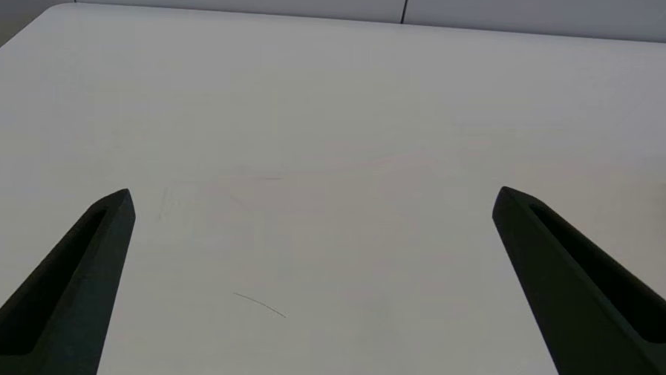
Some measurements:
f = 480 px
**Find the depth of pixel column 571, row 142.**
42.3 cm

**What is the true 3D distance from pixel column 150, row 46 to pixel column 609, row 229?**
44.0 cm

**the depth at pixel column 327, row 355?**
22.5 cm

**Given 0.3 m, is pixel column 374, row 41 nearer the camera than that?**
no

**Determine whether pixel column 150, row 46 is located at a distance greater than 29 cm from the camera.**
yes

